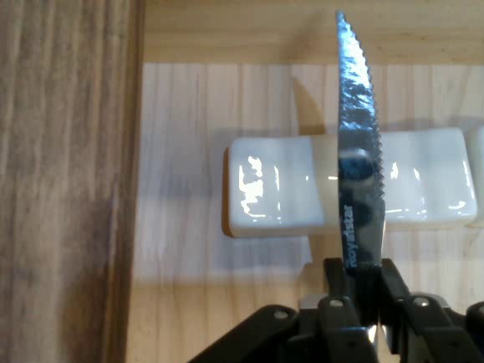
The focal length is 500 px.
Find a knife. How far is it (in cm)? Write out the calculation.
Position in the image: (361, 202)
Edges: (338, 168), (381, 167)
Size in pixels = √((381 - 338)² + (168 - 167)²) = 43 px
Physical size ≈ 1.4 cm
Depth = focal length · physical size / size in pixels = 500 · 1.4 / 43 = 16.3 cm
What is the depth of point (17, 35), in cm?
13.4
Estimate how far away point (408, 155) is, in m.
0.222
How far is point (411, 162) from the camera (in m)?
0.221
